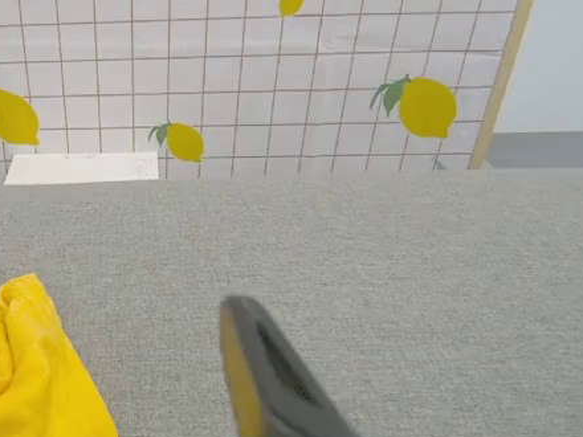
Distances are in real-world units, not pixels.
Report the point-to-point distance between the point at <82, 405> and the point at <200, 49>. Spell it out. Seven hundred thirteen millimetres.
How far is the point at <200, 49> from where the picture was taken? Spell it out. Eight hundred ninety-two millimetres.
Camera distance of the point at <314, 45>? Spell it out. Nine hundred twenty-five millimetres.
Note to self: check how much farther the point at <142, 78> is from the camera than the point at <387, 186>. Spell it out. Four hundred twenty-eight millimetres.
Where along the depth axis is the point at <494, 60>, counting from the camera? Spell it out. Nine hundred ninety-two millimetres.
